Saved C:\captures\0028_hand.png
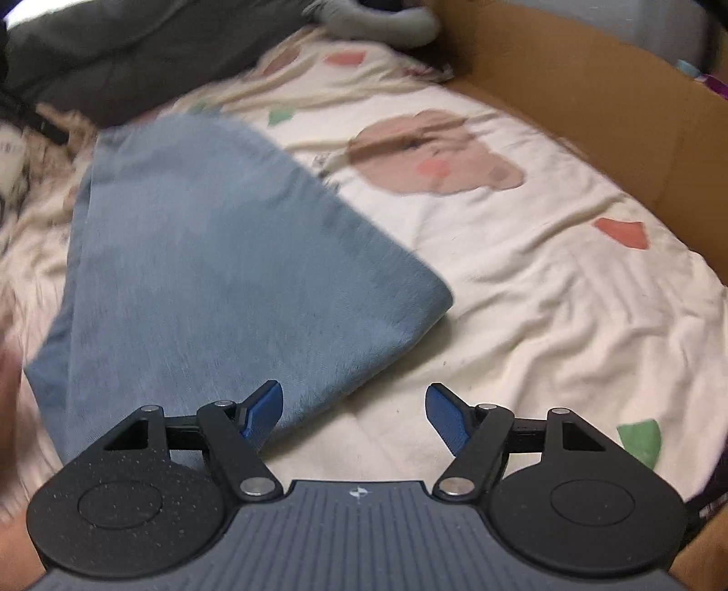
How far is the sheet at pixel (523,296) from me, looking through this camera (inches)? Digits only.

9.2

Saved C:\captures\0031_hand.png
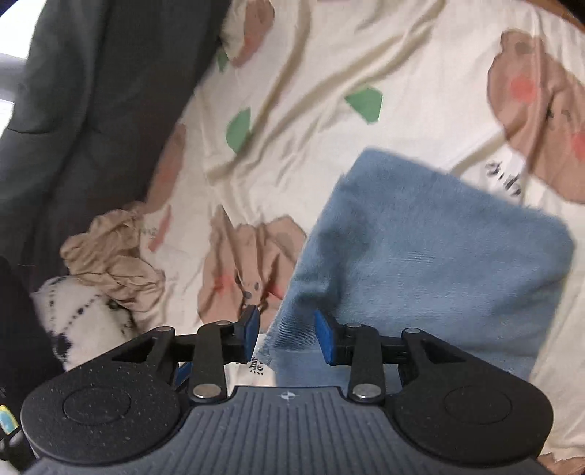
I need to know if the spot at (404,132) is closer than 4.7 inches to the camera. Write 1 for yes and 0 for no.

0

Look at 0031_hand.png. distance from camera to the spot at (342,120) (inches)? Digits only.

11.7

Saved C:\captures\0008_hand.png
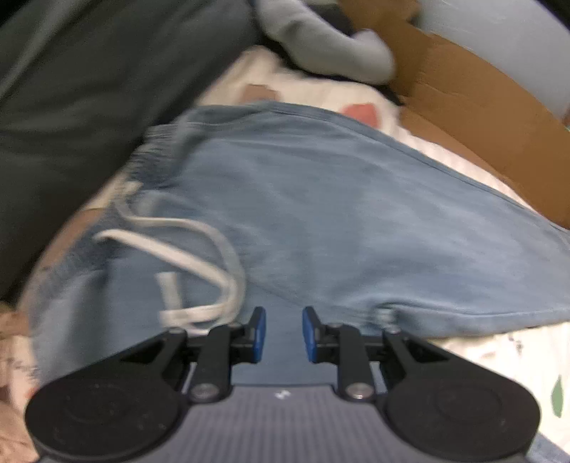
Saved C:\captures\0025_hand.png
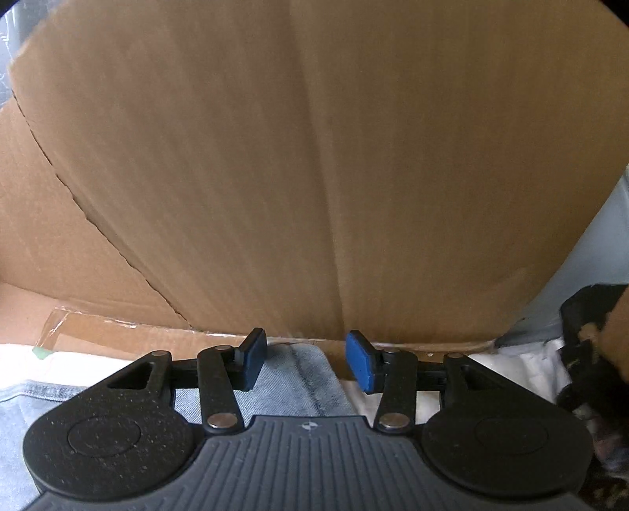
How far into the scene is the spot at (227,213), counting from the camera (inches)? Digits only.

4.1

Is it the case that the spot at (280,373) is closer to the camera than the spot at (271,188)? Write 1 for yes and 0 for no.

0

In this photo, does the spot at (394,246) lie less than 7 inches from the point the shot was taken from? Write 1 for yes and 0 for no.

1

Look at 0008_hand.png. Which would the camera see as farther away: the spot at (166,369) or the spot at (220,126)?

spot at (220,126)

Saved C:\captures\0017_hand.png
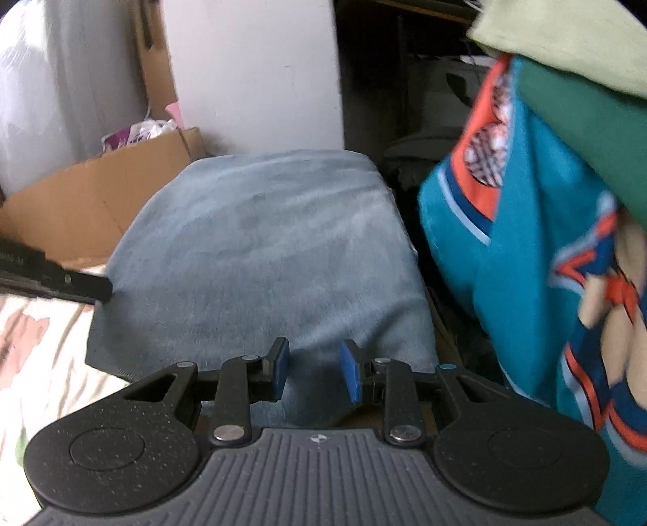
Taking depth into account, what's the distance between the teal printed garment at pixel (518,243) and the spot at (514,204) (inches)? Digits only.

1.0

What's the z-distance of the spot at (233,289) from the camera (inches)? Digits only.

7.8

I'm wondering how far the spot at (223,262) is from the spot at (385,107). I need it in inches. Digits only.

22.0

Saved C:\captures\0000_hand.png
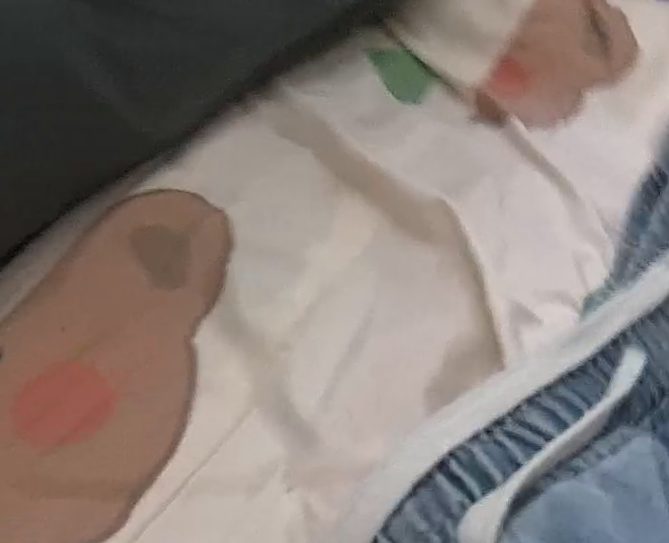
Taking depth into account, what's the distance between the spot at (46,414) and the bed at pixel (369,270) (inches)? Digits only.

5.2

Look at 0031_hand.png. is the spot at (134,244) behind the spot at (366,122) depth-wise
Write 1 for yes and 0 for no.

1

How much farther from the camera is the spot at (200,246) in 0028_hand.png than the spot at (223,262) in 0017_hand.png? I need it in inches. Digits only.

1.8

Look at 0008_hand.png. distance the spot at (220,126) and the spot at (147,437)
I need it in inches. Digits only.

10.6

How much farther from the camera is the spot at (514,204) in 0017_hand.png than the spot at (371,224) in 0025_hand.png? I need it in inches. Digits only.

2.5

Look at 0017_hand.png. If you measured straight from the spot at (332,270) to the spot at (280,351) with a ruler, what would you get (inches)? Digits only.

4.3

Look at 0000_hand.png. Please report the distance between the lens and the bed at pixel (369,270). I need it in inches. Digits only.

10.1

